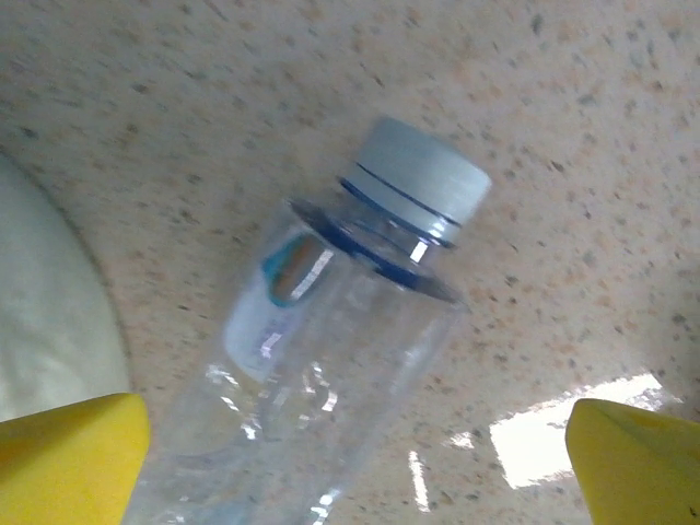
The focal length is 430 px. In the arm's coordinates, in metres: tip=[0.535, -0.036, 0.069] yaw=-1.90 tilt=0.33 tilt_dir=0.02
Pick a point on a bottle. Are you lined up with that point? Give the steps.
Bottle: at (343, 312)
Where the gripper would land: (374, 338)
Gap right in the image ~ -0.010 m
Gap up in the image ~ 0.008 m
Image right, in the arm's axes = (cos(yaw), sin(yaw)) = (cos(-1.90), sin(-1.90)) = (-0.323, -0.946)
Image up, in the arm's axes = (-sin(yaw), cos(yaw)) = (0.946, -0.323)
Move = gap right * image right + gap up * image up = -0.010 * (-0.323, -0.946) + 0.008 * (0.946, -0.323) = (0.011, 0.007) m
New position = tip + move = (0.535, -0.036) + (0.011, 0.007) = (0.546, -0.029) m
Length of the move = sqrt(0.011**2 + 0.007**2) = 0.013 m
Lined up (within 0.02 m)? 0.013 < 0.02, so yes
